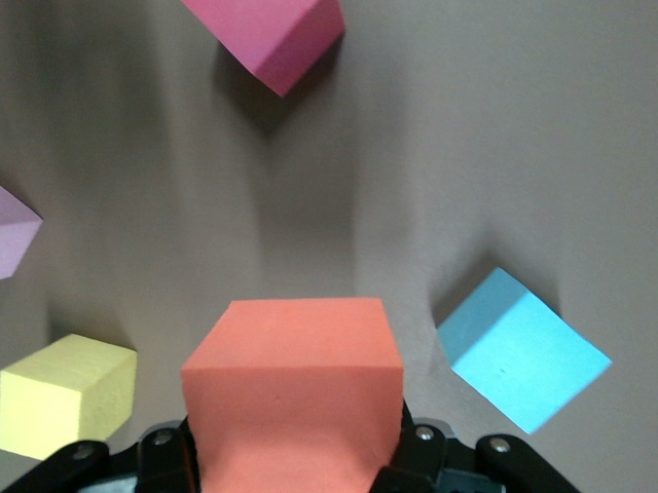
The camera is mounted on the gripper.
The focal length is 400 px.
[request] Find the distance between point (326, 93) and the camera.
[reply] approximately 26.0 cm
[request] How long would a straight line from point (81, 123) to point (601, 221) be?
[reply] approximately 36.2 cm
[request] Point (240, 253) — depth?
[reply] approximately 28.7 cm
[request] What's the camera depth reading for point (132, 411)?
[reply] approximately 32.3 cm
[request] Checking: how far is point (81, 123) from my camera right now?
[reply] approximately 28.6 cm
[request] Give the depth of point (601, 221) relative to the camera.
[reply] approximately 25.1 cm
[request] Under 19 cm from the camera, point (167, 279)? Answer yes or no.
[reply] no
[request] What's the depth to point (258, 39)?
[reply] approximately 20.2 cm
